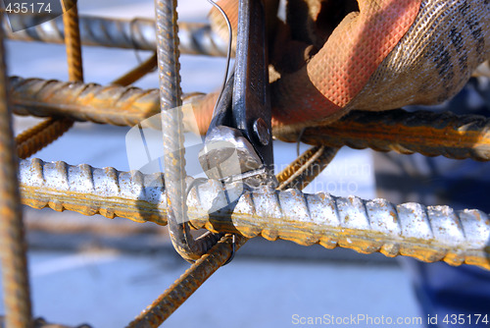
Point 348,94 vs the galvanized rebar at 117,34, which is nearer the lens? Point 348,94
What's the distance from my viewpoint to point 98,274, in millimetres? About 691 millimetres
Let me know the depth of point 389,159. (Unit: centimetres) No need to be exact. About 69 centimetres
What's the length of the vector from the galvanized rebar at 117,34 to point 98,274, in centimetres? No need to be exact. About 22 centimetres
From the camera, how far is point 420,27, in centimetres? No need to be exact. About 37 centimetres
